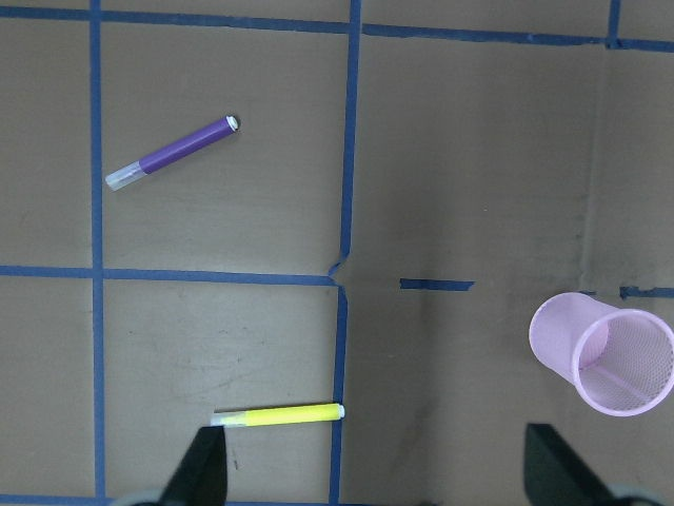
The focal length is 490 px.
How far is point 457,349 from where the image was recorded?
0.491m

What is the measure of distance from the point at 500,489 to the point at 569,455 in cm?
44.5

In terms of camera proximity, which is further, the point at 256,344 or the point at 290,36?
the point at 256,344

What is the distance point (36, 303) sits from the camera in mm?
475

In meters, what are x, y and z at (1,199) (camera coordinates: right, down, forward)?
(-0.324, -0.050, 0.463)

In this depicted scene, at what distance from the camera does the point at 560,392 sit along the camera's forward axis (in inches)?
19.62

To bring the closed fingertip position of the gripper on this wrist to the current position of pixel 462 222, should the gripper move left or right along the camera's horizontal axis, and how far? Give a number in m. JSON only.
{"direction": "right", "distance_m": 0.107}

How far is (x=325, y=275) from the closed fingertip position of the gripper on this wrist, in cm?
32.2

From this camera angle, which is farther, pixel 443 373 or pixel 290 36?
pixel 443 373

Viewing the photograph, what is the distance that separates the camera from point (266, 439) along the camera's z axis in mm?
495

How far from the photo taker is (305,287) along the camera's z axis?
480 mm

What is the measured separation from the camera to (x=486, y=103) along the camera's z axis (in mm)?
465

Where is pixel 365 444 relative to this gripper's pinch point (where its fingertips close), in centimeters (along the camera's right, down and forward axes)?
(1.3, 13.8, 33.8)

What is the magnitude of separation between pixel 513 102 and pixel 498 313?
206 millimetres

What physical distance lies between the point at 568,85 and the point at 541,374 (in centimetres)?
28.6

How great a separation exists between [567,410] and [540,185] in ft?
0.765

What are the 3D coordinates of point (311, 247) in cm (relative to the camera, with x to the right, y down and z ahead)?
(-2.9, -0.5, 47.6)

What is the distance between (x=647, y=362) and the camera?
0.426 m

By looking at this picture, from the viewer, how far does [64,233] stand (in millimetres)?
468

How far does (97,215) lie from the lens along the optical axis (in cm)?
46.7

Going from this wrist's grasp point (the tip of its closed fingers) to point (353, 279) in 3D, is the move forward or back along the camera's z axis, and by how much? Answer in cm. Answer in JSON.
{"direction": "forward", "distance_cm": 32.0}

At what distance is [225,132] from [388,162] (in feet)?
0.511

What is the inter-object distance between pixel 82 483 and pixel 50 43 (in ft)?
1.416

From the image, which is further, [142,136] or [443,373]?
[443,373]

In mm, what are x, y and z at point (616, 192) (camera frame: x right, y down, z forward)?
(270, -59, 478)
